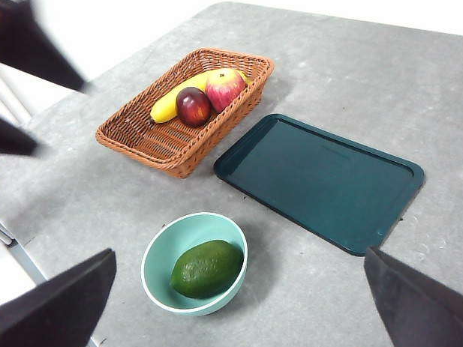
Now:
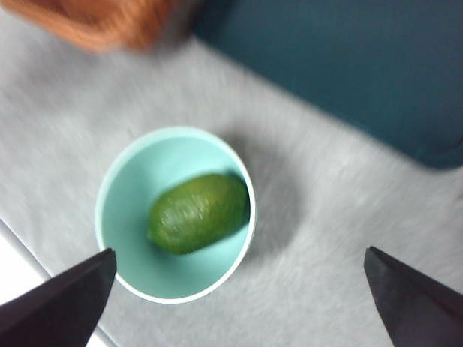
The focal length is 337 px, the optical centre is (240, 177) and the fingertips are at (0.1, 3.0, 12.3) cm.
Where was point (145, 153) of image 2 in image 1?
[178, 225]
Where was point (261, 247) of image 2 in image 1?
[246, 300]
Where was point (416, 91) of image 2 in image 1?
[345, 210]
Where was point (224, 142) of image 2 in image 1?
[231, 220]
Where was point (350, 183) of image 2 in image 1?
[306, 261]
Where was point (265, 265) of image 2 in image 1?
[247, 313]
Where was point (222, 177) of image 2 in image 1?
[227, 242]
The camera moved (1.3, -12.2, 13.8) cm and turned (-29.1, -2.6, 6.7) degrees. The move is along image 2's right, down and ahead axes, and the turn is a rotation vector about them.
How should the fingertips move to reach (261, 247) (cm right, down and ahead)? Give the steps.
Match in image 1: (246, 300)
Lens distortion: small
With the camera's turn undone = (246, 300) rotated by (29.1, 2.6, -6.7) degrees = (265, 121)
Disparity in y = 121 - 247 = -126 px
Pixels from centre = 121 - 177 = -56 px
Depth = (focal length · move down - pixels from centre · move ahead) / disparity = (337 · (-12.2) - (-56) · 13.8) / (-126) = (-4111.4 - (-772.8)) / (-126) = -3338.6 / (-126) = 26.5 cm
Right of the camera = (x - centre x) · depth / focal length = (261 - 240) · 26.5 / 337 = 1.7 cm
Down from the camera = (y - centre y) · depth / focal length = (247 - 177) · 26.5 / 337 = 5.5 cm
Offset = (right, down, depth) - fingertips = (1.7, 5.5, 26.5) - (0.1, 3.0, 12.3) = (1.6, 2.5, 14.2) cm
If I closed now, would that point be between the fingertips? no
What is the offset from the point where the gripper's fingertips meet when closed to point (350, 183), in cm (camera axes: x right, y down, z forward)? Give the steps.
Match in image 1: (306, 261)
Lens distortion: small
With the camera's turn undone = (306, 261) rotated by (29.1, 2.6, -6.7) degrees = (322, 77)
Disparity in y = 77 - 183 = -106 px
Pixels from centre = 77 - 177 = -100 px
Depth = (focal length · move down - pixels from centre · move ahead) / disparity = (337 · (-12.2) - (-100) · 13.8) / (-106) = (-4111.4 - (-1380)) / (-106) = -2731.4 / (-106) = 25.8 cm
Right of the camera = (x - centre x) · depth / focal length = (350 - 240) · 25.8 / 337 = 8.4 cm
Down from the camera = (y - centre y) · depth / focal length = (183 - 177) · 25.8 / 337 = 0.5 cm
Offset = (right, down, depth) - fingertips = (8.4, 0.5, 25.8) - (0.1, 3.0, 12.3) = (8.3, -2.5, 13.5) cm
If I closed now, would that point be between the fingertips? no
